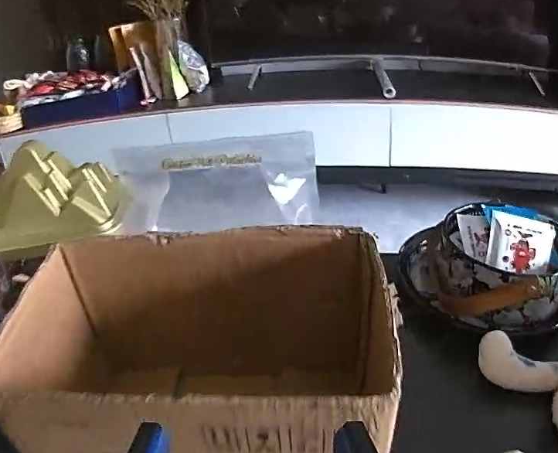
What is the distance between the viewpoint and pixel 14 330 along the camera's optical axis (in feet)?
0.877

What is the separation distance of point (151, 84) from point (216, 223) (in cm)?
112.4

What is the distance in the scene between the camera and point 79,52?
1586mm

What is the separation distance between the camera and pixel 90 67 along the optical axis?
160.7 cm

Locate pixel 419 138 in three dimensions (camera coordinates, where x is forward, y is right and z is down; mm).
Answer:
(1330, 404, -262)

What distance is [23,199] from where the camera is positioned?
45.8 cm

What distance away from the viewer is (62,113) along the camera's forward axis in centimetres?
139.5

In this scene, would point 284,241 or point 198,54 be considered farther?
point 198,54

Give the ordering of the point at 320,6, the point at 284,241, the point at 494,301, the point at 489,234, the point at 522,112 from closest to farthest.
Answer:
the point at 284,241, the point at 494,301, the point at 489,234, the point at 522,112, the point at 320,6

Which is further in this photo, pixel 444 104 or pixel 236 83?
pixel 236 83

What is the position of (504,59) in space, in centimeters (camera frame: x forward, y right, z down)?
(145.8, 77.6, -60.3)

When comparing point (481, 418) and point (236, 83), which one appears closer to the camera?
point (481, 418)

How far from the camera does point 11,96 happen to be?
1.449 m

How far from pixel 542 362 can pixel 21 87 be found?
5.500 ft

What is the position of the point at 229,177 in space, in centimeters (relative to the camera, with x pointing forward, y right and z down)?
(46.2, -4.8, -4.8)

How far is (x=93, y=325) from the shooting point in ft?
1.244

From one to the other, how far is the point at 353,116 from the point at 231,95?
37.3cm

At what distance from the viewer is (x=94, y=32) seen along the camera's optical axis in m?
1.582

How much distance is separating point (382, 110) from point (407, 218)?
0.351 m

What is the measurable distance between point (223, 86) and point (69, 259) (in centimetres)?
127.6

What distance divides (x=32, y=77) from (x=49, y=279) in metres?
1.513

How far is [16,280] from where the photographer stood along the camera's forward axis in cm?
42.7

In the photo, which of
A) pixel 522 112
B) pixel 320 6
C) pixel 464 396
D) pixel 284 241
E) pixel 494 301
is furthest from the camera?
pixel 320 6
